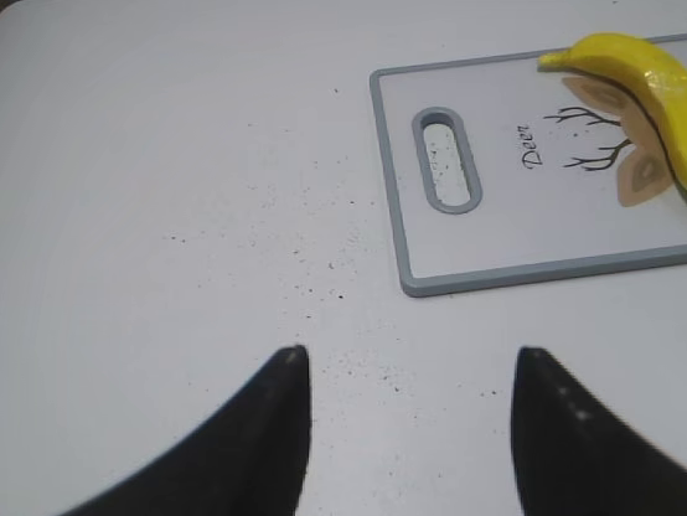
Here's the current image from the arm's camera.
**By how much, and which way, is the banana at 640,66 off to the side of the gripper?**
right 6.9 inches

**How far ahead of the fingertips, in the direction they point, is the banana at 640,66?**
14.9 inches

